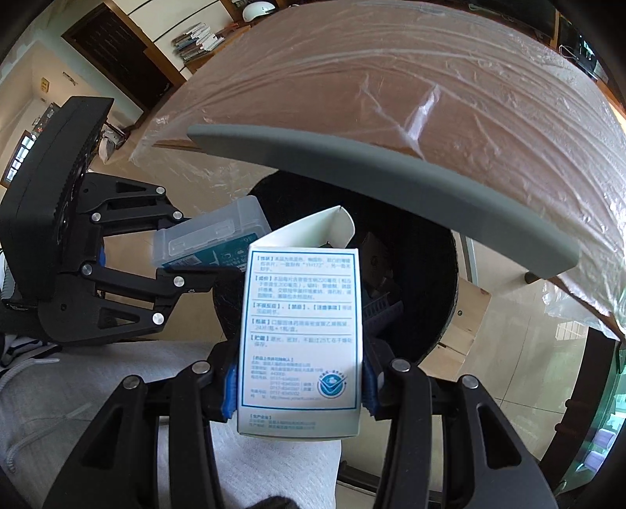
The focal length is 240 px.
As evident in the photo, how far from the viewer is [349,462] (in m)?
0.701

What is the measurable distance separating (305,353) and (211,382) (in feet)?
0.117

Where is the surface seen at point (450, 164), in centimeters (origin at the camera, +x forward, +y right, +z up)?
(11.3, 8.8, 5.9)

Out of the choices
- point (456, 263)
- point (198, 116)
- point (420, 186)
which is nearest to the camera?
point (420, 186)

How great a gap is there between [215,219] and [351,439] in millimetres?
956

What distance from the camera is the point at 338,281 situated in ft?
0.314

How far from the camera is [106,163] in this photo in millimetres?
2402

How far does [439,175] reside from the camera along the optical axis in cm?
9.8

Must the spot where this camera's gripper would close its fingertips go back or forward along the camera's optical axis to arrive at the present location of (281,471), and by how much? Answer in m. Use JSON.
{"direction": "forward", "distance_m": 0.028}

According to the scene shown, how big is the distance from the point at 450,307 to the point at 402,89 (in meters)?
0.174

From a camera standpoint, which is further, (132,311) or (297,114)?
(297,114)

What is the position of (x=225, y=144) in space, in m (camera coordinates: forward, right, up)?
(0.179, -0.065, 0.102)

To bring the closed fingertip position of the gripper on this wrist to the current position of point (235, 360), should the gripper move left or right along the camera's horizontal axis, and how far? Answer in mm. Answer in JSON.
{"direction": "left", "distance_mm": 27}

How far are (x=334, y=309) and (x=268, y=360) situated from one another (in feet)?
0.104

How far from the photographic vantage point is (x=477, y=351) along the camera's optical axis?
0.693 m

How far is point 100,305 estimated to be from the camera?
0.098 m

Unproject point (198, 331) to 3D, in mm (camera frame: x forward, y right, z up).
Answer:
(1080, -510, -330)

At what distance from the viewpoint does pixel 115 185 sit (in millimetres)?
125

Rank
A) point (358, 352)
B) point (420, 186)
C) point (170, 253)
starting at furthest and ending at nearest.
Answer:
point (170, 253), point (420, 186), point (358, 352)

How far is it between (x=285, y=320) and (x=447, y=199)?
0.319 feet

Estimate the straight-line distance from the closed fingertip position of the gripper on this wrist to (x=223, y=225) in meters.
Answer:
0.081

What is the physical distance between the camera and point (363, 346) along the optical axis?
0.090 meters

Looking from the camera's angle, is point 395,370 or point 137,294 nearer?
point 395,370

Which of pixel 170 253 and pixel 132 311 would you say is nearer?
pixel 132 311

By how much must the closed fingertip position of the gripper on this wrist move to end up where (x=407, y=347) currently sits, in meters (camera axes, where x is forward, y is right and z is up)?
(0.046, 0.085, -0.031)

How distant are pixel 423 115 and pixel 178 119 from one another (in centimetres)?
27.1

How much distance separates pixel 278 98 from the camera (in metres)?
0.177
